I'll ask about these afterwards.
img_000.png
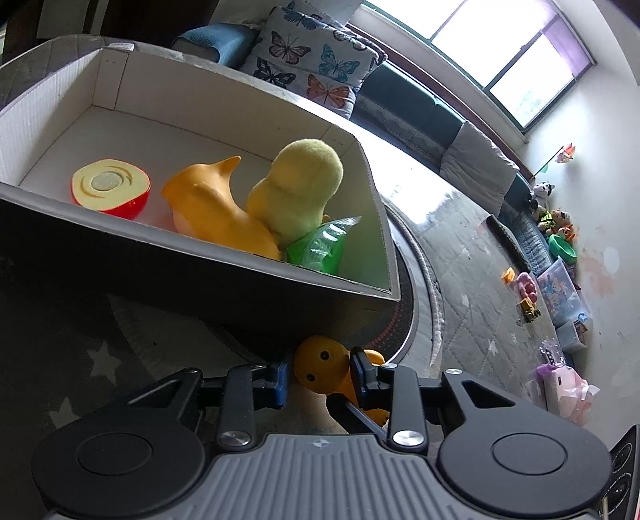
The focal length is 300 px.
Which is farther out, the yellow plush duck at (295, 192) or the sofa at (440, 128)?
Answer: sofa
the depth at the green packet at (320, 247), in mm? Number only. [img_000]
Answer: 160
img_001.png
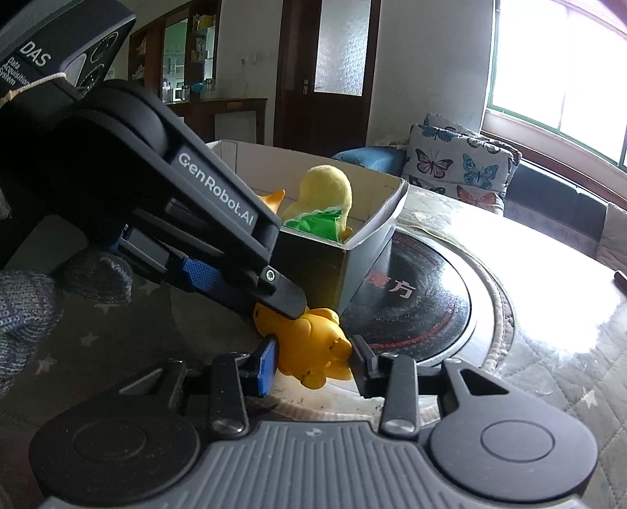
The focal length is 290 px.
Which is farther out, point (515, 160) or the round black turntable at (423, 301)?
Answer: point (515, 160)
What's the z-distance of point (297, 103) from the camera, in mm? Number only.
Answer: 2219
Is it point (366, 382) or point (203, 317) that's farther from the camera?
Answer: point (203, 317)
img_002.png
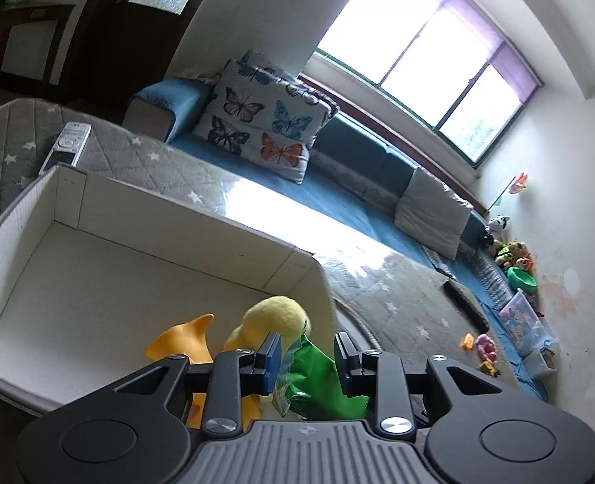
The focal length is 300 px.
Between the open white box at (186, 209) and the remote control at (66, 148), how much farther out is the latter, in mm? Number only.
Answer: 45
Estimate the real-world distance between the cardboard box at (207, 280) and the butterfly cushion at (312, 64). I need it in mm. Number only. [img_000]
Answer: 1460
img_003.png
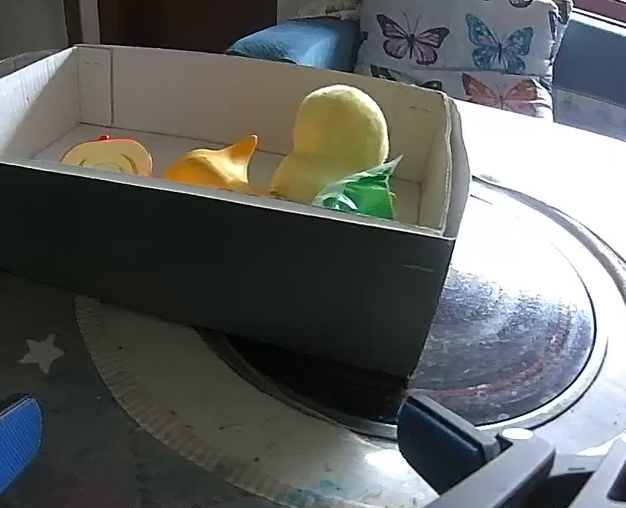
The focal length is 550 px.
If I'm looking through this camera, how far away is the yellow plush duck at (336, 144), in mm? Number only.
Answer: 244
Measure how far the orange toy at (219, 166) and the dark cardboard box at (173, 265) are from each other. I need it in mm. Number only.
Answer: 54
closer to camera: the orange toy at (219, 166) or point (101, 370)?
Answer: point (101, 370)
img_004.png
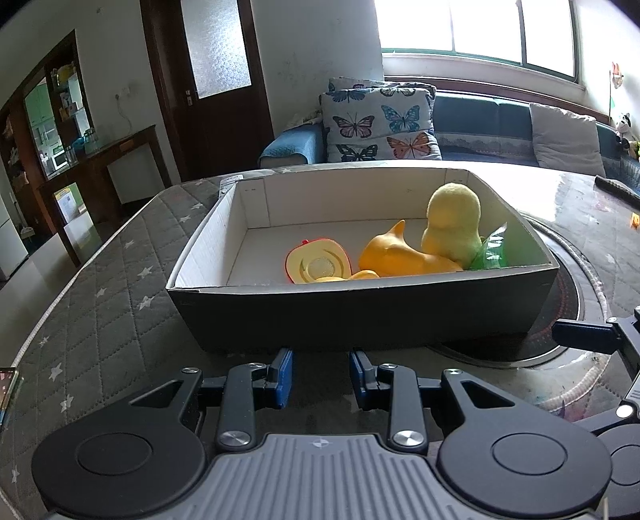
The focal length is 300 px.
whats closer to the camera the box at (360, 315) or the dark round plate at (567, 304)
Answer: box
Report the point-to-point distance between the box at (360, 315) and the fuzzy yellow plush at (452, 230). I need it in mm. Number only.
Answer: 106
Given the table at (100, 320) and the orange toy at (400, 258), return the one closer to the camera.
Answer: orange toy
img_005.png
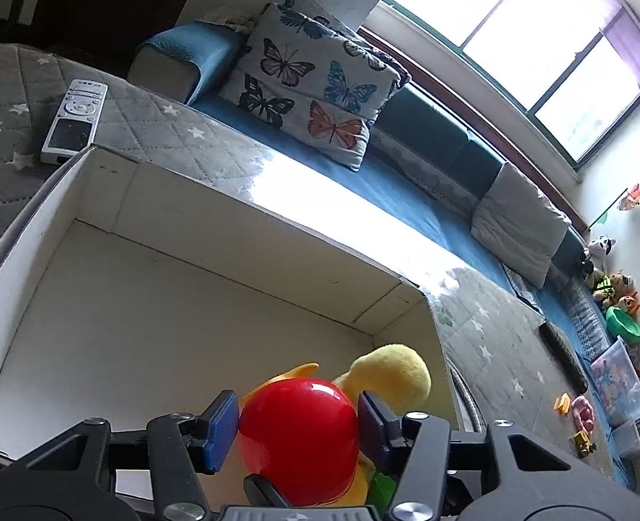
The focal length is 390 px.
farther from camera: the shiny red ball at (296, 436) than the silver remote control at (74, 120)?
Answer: no
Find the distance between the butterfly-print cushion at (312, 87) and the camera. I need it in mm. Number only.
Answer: 1376
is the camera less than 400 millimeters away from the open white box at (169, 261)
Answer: yes
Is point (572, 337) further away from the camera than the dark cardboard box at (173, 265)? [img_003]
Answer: yes
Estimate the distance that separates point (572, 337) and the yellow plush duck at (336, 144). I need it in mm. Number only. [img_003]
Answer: 148
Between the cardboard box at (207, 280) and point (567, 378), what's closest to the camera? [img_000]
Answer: cardboard box at (207, 280)
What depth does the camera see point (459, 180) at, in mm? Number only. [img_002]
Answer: 2527
